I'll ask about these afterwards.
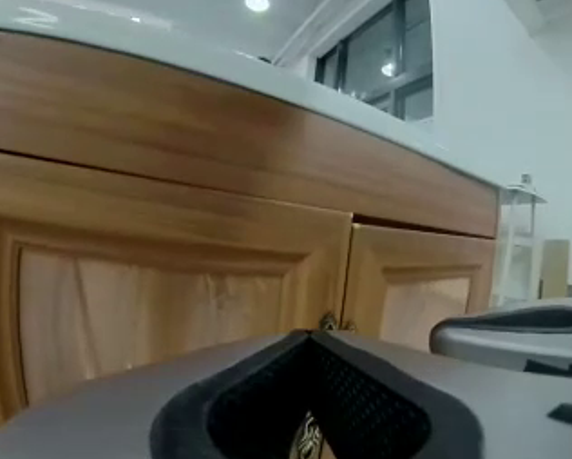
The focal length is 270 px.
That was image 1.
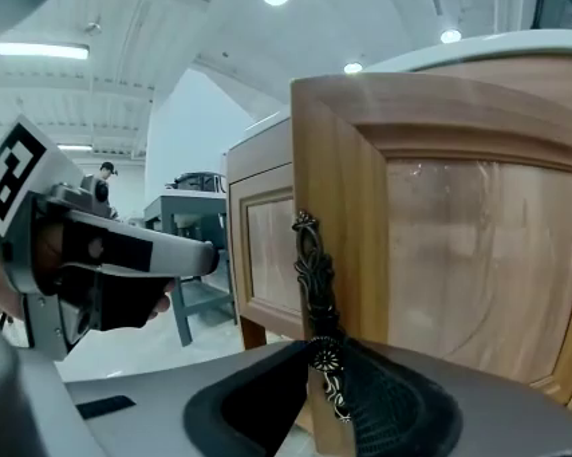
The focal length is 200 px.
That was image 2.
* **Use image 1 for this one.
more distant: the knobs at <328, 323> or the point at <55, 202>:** the knobs at <328, 323>
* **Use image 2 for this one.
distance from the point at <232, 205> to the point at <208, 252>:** 28.2 cm
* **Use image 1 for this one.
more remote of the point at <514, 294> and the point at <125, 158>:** the point at <514, 294>
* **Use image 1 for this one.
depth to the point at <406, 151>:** 23.8 cm
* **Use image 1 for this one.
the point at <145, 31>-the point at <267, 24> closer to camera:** the point at <145, 31>
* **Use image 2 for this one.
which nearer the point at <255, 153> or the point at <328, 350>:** the point at <328, 350>
